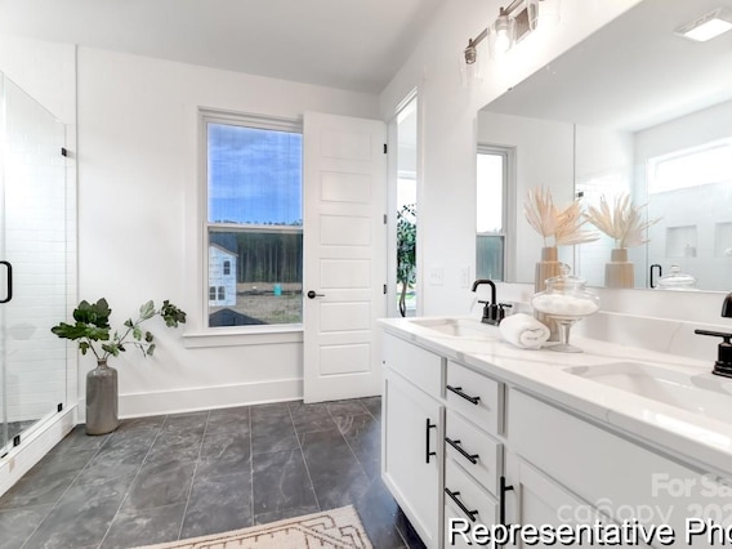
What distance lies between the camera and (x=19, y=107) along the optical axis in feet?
7.43

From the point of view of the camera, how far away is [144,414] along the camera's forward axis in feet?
9.10

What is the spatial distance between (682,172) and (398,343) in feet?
3.50

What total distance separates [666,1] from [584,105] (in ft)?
1.12

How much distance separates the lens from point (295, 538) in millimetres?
1477

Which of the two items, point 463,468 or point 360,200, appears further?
point 360,200

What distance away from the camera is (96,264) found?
2709 mm

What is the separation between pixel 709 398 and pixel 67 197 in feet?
11.4

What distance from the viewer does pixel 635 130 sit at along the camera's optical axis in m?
1.14

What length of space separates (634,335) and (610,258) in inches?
10.6

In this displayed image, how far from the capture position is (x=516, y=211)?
164cm

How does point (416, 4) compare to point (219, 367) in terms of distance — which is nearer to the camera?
point (416, 4)

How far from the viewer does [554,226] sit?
1.35 metres

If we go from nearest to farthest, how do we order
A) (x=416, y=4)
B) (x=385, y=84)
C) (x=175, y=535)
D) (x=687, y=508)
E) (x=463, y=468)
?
(x=687, y=508) → (x=463, y=468) → (x=175, y=535) → (x=416, y=4) → (x=385, y=84)

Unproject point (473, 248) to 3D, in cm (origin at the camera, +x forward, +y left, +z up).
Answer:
(195, -57, 14)

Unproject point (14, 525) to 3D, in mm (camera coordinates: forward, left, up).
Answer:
(1584, 1477, -1056)

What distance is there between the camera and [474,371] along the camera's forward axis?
3.36ft

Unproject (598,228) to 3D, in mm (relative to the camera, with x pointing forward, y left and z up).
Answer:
(1266, -808, 158)

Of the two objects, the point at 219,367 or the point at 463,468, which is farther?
the point at 219,367

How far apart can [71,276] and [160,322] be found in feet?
2.15

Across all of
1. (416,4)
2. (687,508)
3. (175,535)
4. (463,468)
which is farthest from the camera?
(416,4)

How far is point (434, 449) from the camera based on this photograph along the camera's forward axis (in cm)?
124

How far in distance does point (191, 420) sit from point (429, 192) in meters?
2.33
